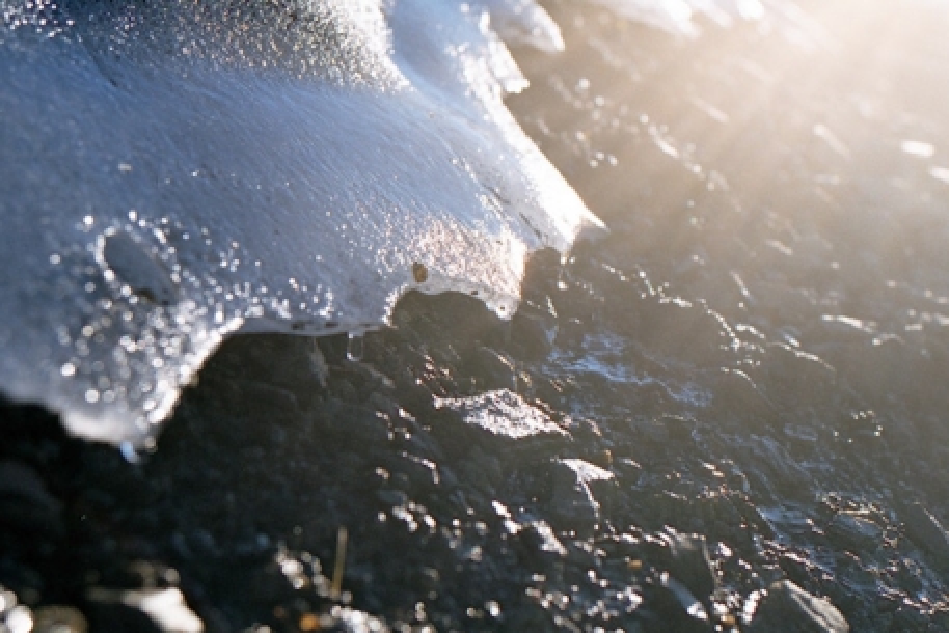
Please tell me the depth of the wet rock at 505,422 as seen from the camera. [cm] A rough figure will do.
53 centimeters
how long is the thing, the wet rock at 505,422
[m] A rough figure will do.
0.05 meters
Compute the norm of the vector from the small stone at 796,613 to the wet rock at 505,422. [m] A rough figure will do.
0.13 meters
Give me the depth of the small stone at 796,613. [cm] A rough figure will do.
51 centimeters
